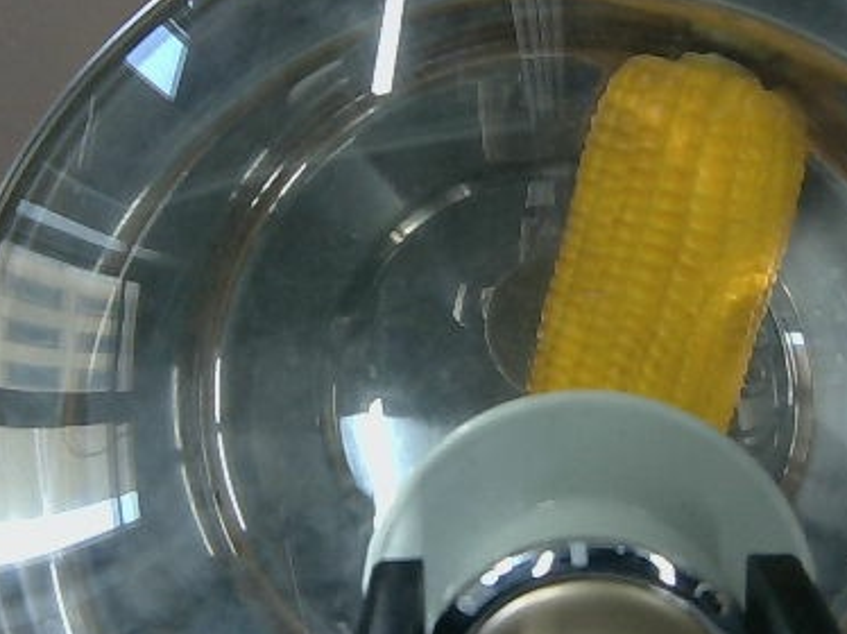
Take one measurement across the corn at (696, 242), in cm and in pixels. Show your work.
Actual size ≈ 4.9 cm
Edge pixels: (570, 210), (779, 263)
Apparent size = √((779 - 570)² + (263 - 210)²) = 216 px
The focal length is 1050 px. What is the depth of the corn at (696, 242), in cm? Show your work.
Distance = focal length · actual size / apparent size = 1050 · 4.9 / 216 = 23.8 cm
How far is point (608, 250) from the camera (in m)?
0.235
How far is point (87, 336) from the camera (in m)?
0.216
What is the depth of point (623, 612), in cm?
13.2
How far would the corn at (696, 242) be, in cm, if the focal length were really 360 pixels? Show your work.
Distance = focal length · actual size / apparent size = 360 · 4.9 / 216 = 8.2 cm
